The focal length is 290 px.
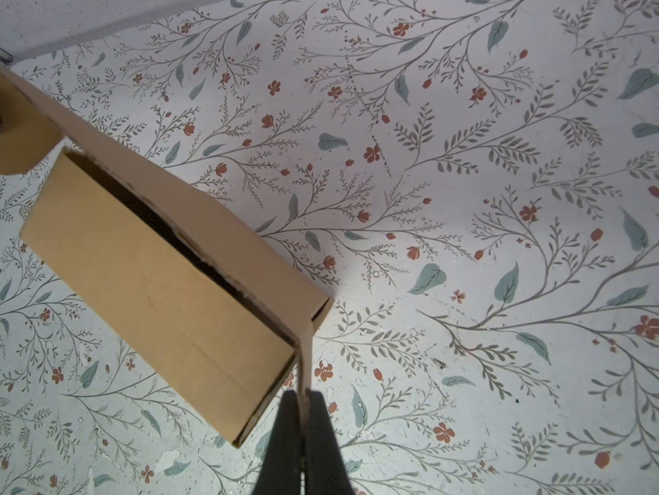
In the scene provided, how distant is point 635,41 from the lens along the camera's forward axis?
0.894 ft

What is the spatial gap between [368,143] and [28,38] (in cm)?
62.8

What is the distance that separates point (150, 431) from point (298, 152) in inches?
12.54

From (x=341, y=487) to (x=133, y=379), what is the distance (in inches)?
13.35

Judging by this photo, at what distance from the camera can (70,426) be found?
30.7 centimetres

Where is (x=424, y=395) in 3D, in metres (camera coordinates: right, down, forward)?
(0.079, 0.116, 0.252)

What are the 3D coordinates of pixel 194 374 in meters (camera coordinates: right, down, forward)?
(-0.062, 0.054, 0.127)

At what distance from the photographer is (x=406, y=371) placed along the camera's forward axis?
25.8 centimetres

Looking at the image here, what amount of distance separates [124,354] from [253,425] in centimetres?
27.2

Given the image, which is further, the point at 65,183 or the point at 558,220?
the point at 558,220

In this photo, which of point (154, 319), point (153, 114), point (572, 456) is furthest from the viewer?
point (153, 114)

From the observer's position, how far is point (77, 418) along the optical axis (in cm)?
30.7

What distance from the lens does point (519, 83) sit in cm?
28.4

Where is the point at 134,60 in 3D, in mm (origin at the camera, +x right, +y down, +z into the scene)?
(-281, -250, 387)

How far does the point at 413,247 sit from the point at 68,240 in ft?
0.827

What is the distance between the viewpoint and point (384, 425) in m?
0.253

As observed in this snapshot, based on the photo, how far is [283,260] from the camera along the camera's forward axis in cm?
28.7

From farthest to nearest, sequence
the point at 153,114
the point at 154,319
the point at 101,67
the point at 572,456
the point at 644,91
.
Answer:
1. the point at 101,67
2. the point at 153,114
3. the point at 644,91
4. the point at 572,456
5. the point at 154,319

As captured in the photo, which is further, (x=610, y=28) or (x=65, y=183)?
(x=610, y=28)

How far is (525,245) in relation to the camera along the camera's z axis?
260 millimetres

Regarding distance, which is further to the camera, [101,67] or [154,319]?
[101,67]

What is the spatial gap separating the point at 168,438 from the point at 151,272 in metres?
0.245

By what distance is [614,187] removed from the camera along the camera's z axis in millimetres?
256
